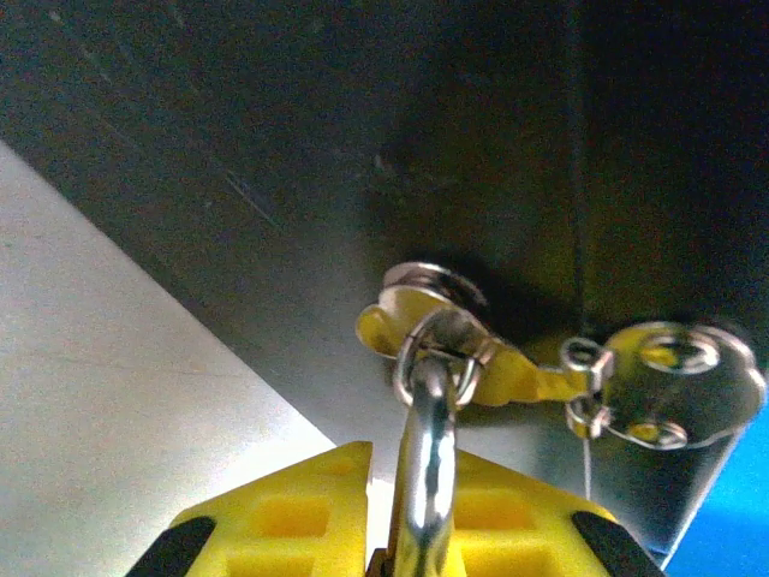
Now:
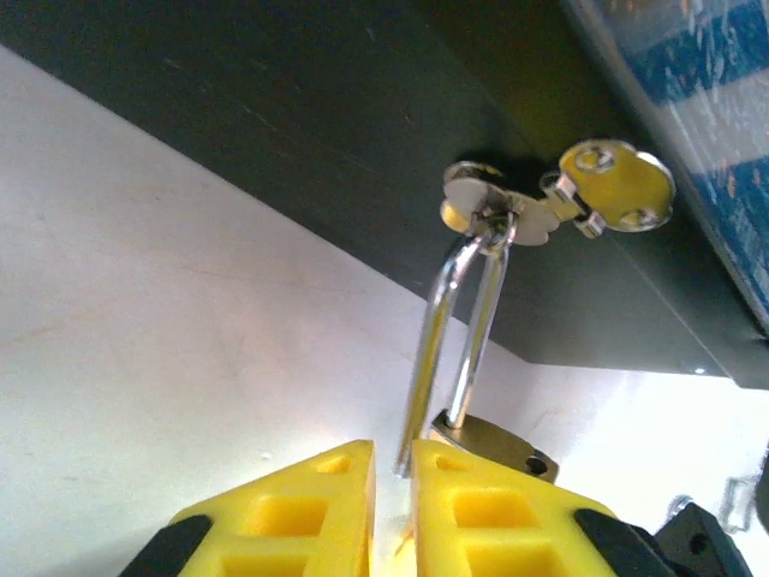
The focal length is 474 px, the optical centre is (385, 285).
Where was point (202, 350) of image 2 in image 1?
[34, 470]
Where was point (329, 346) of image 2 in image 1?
[214, 445]
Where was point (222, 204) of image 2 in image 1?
[112, 256]
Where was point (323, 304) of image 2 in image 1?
[218, 391]
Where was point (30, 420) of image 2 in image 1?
out of view
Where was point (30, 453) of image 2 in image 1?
out of view
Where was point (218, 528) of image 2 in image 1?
on the gripper
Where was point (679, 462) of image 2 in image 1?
hidden
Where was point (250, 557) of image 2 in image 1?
on the gripper
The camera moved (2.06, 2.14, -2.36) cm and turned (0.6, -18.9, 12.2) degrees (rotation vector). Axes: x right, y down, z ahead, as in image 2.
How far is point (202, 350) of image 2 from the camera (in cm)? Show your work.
Match in image 1: (34, 470)
Lens distortion: small
Without the rotation = (34, 470) rotated by (-0.6, 18.9, -12.2) degrees = (271, 493)
Shift in y = 493 - 350 = 143 px
Pixels from centre = 493 - 285 = 208 px
Depth = (focal length * move down - pixels from centre * move ahead) / shift = (474 * 2.14 - 208 * (-2.36)) / 143 = (1014.36 - (-490.88)) / 143 = 1505.24 / 143 = 10.5 cm
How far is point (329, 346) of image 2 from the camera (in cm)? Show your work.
Match in image 1: (214, 445)
Lens distortion: small
Without the rotation = (214, 445) rotated by (-0.6, 18.9, -12.2) degrees = (412, 458)
Shift in y = 458 - 346 = 112 px
Pixels from centre = 458 - 285 = 173 px
Depth = (focal length * move down - pixels from centre * move ahead) / shift = (474 * 2.14 - 173 * (-2.36)) / 112 = (1014.36 - (-408.28)) / 112 = 1422.64 / 112 = 12.7 cm
